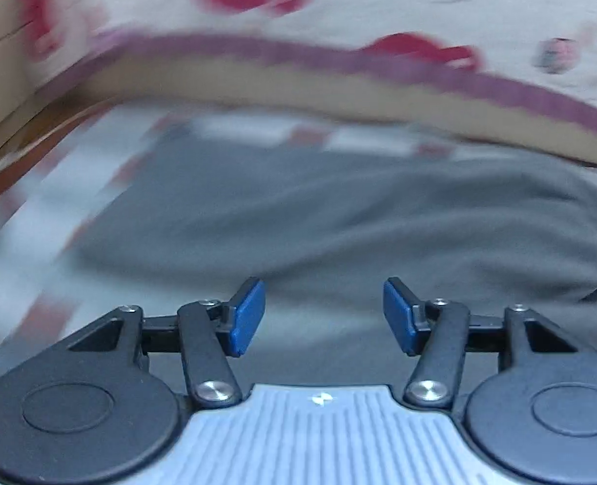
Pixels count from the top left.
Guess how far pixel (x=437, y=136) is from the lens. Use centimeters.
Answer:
58.9 centimeters
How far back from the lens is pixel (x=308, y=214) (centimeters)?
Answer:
41.9 centimeters
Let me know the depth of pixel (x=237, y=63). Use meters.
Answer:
0.591 meters
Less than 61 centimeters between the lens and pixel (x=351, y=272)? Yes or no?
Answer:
yes
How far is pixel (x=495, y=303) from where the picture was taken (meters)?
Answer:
0.324 meters
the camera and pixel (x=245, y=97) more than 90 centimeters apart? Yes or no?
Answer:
no
